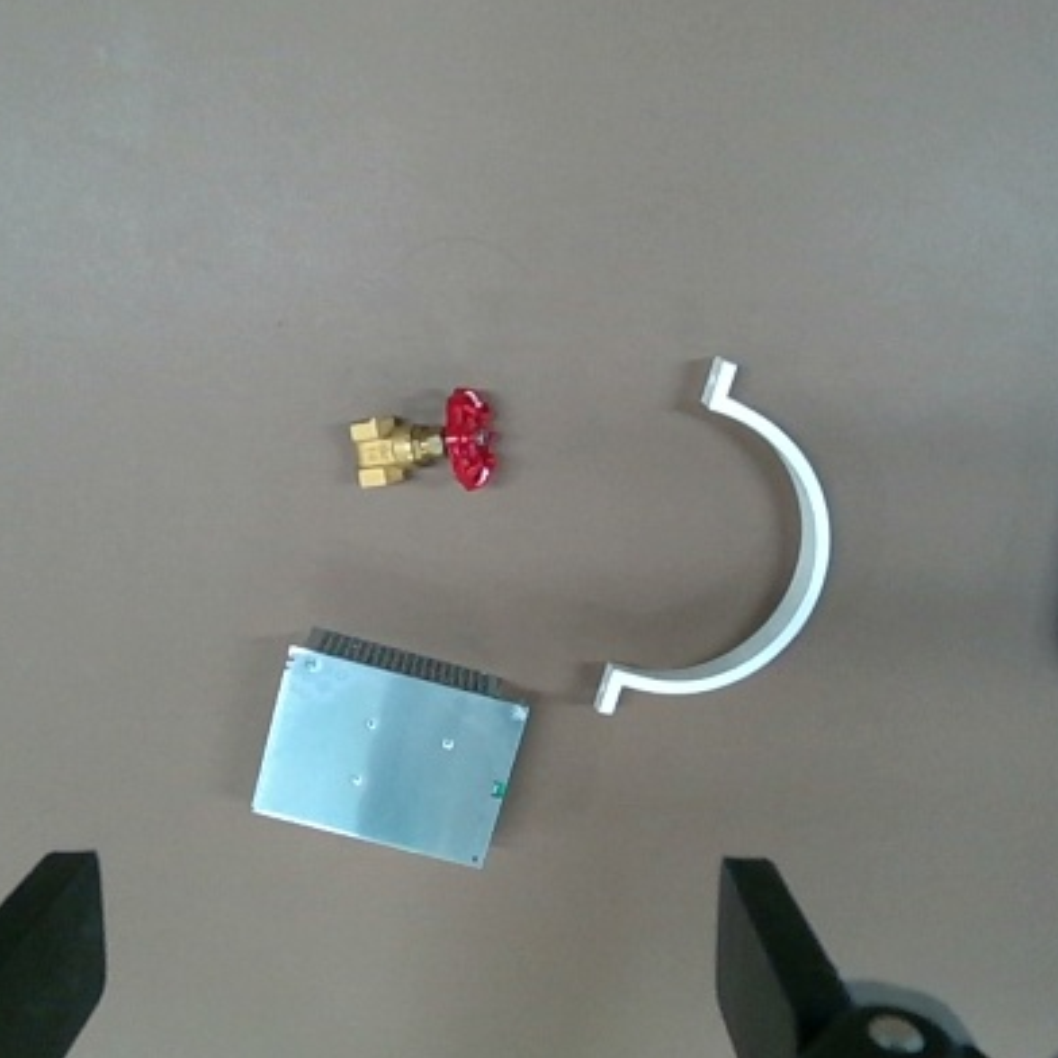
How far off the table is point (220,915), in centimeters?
0.0 centimeters
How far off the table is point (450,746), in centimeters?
3.7 centimeters
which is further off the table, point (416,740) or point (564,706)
point (416,740)
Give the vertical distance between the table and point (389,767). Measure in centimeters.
3.7 centimeters
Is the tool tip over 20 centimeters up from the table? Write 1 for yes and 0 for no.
1
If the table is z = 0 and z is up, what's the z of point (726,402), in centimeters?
2.7 centimeters
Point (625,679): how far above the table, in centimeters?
2.5 centimeters
